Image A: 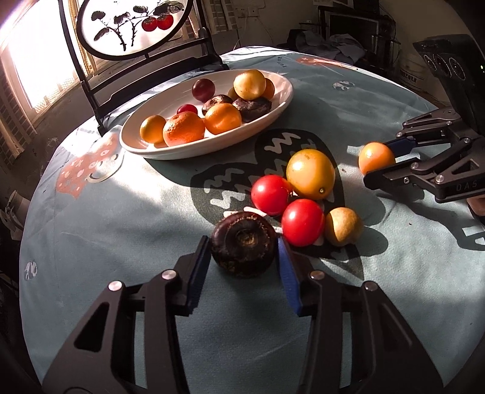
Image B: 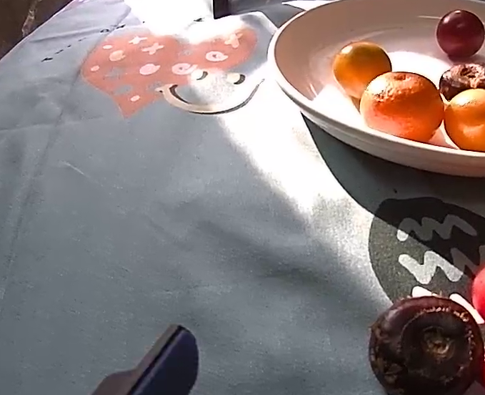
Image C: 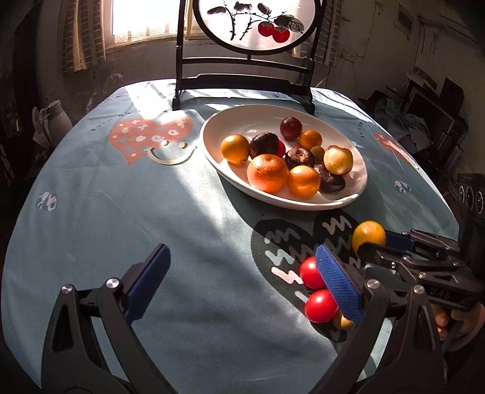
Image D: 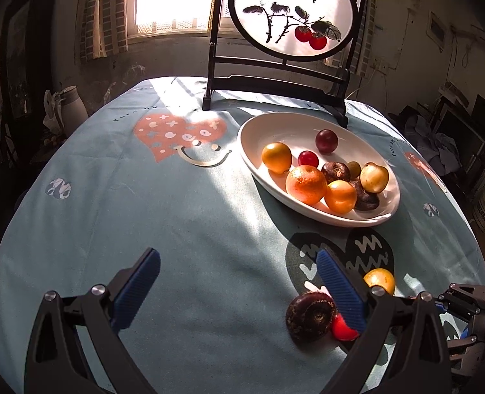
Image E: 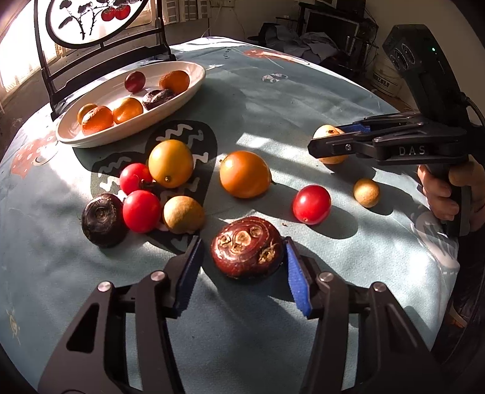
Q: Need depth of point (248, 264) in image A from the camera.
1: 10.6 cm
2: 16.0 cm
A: 1
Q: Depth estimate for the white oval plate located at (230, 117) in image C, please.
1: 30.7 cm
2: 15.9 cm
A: 1
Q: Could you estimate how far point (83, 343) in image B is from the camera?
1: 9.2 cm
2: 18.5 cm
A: 2
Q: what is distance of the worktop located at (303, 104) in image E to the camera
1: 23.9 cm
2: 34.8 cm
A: 1
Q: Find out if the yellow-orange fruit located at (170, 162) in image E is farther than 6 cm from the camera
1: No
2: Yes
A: 2
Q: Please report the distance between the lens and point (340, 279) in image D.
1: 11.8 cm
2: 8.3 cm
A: 2
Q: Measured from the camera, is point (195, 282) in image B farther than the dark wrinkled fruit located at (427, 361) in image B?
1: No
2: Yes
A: 2
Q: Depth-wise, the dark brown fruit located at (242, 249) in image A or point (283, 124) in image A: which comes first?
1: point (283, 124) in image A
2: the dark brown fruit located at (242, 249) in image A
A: 2
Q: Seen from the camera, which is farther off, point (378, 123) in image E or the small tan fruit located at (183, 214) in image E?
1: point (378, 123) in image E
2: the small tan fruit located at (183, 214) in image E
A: 1
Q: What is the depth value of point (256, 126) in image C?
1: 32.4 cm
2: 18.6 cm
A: 1
